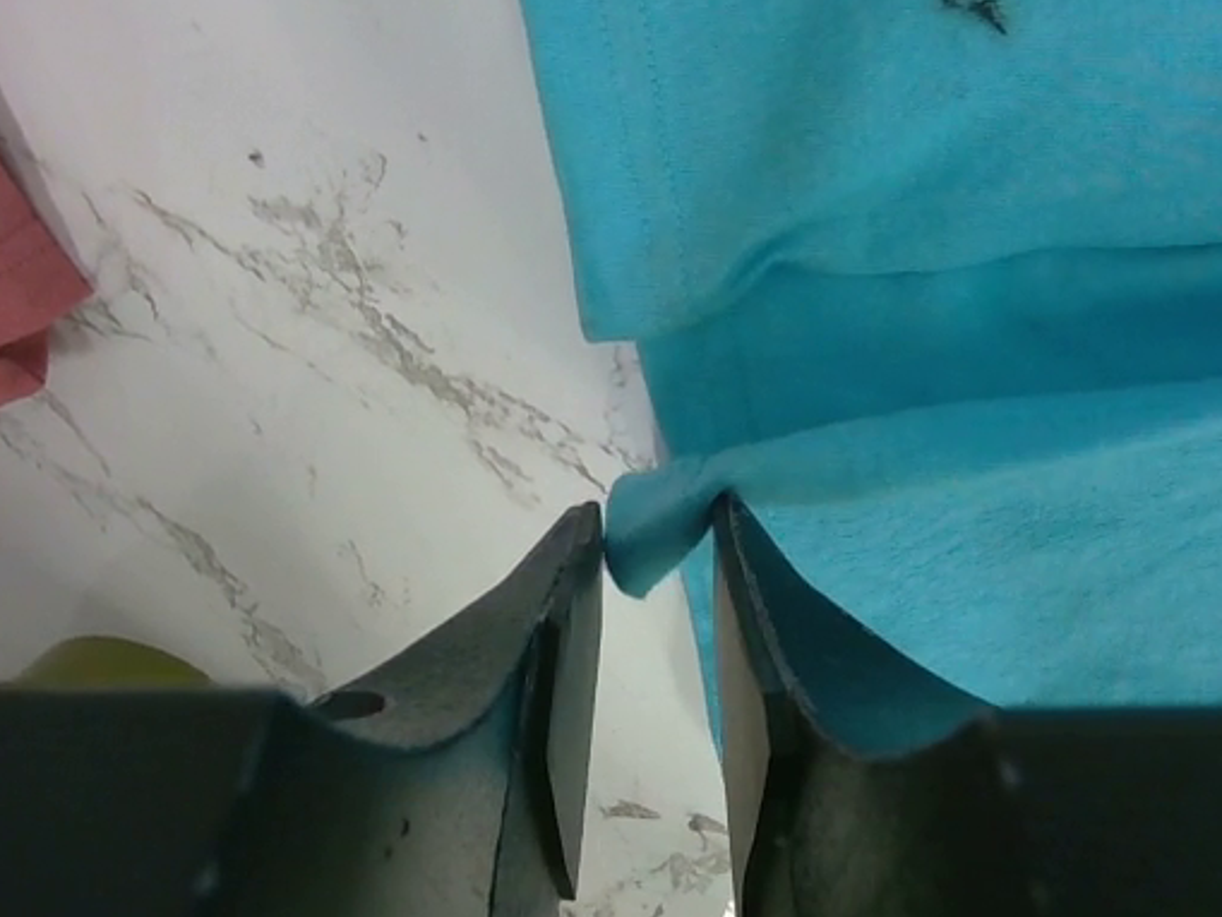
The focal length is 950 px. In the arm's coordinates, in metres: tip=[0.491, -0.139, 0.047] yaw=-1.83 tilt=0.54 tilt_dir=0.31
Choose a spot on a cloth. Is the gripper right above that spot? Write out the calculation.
Cloth: at (983, 147)
Going straight down, the gripper lands at: (668, 497)
Error right in the image ≈ 0.042 m
Error up in the image ≈ 0.057 m
Image right, in the arm's axes = (cos(yaw), sin(yaw)) = (cos(-1.83), sin(-1.83)) = (-0.256, -0.967)
Image up, in the arm's axes = (-sin(yaw), cos(yaw)) = (0.967, -0.256)
Move = error right × image right + error up × image up = 0.042 × (-0.256, -0.967) + 0.057 × (0.967, -0.256) = (0.044, -0.055) m
Target = tip + move = (0.491, -0.139) + (0.044, -0.055) = (0.535, -0.194) m
Distance to move = √(0.044² + (-0.055)²) = 0.070 m
Lined up (within 0.02 m)? 0.070 ≥ 0.02, so no
